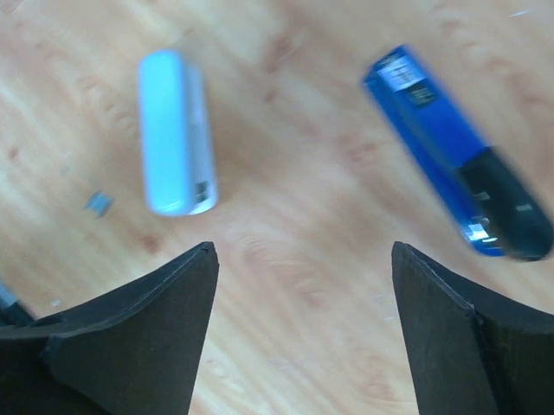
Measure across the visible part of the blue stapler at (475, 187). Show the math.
True span ≈ 13.9 cm
Endpoints: (378, 60), (531, 260)
Span in the image = √((531 - 378)² + (260 - 60)²) = 252 px
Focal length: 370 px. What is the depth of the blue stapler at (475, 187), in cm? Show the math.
Distance = focal length × true span / span in the image = 370 × 13.9 / 252 = 20.4 cm
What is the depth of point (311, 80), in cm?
25.8
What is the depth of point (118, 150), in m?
0.278
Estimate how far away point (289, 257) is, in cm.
27.1
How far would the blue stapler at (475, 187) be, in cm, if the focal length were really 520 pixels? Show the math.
Distance = focal length × true span / span in the image = 520 × 13.9 / 252 = 28.7 cm
